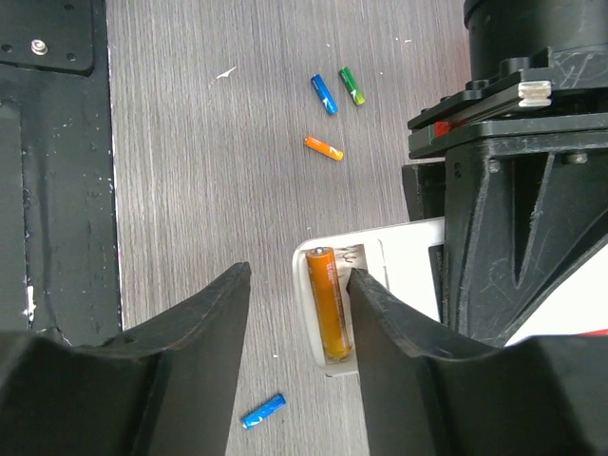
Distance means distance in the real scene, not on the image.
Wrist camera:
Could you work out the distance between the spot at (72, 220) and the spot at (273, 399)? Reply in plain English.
22.9 centimeters or so.
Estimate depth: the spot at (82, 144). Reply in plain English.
It's 29.2 centimeters away.
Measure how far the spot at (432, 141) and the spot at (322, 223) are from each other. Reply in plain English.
Close to 24.8 centimeters.
